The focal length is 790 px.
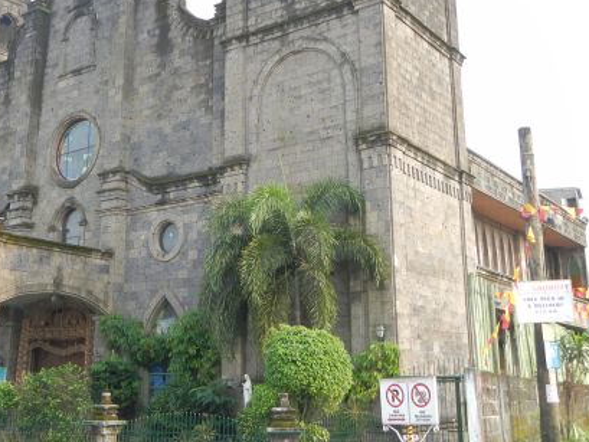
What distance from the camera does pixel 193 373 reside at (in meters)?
20.6

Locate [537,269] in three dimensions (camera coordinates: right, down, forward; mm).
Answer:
(4128, 822, 13617)

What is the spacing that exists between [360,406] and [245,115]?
863cm

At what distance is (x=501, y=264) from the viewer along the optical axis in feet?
94.4

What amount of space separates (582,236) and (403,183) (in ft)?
60.7

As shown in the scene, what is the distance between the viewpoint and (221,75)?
2310cm

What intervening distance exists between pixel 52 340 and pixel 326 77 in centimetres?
1143

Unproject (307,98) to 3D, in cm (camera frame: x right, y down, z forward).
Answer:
(34, -324, 2068)

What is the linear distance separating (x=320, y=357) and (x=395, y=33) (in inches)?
365

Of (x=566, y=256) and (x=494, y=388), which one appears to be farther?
(x=566, y=256)

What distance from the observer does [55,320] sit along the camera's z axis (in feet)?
77.6

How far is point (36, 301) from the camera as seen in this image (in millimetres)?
23485

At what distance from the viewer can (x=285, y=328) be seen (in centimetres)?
1596

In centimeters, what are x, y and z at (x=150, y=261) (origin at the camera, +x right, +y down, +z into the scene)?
(-420, 117, 2286)

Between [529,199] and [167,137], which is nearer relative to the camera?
[529,199]

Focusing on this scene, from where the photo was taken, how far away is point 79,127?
26.0 meters

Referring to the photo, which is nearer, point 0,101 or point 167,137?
point 167,137

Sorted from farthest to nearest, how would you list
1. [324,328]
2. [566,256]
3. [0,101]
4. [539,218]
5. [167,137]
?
[566,256]
[0,101]
[167,137]
[324,328]
[539,218]

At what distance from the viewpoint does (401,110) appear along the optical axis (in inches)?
791

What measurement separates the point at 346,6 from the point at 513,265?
44.7 ft

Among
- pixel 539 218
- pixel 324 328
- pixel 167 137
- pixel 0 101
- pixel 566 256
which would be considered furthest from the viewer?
pixel 566 256

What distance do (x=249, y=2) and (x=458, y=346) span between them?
1119 centimetres

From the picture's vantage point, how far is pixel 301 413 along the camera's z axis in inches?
619
